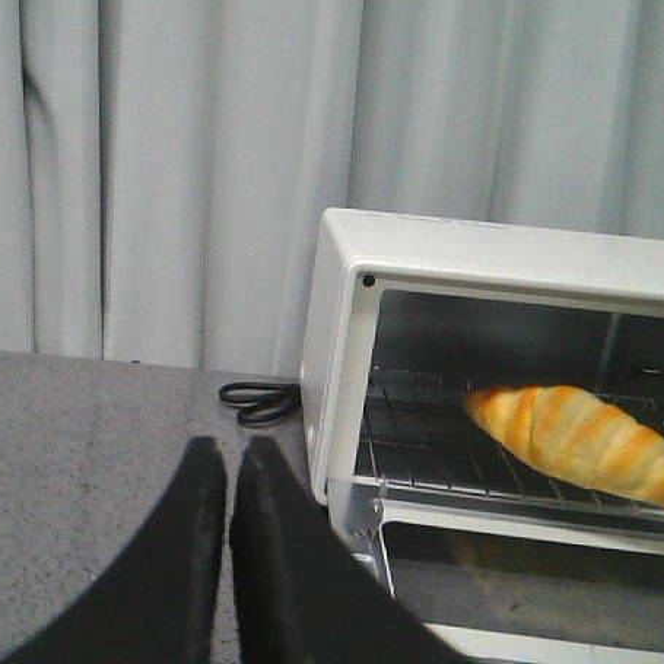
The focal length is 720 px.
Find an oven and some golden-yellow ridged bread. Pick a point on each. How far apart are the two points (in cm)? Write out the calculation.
Oven: pixel (527, 565), depth ≈ 50.0 cm
Golden-yellow ridged bread: pixel (562, 431), depth ≈ 46.2 cm
Gap across the image ≈ 10.0 cm
Depth gap = 50.0 − 46.2 = 3.8 cm
Straight-line distance = √(gap across the image² + depth gap²) = √(10.0² + 3.8²) = 10.7 cm
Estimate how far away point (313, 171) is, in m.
0.711
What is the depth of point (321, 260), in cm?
59.8
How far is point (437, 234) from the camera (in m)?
0.561
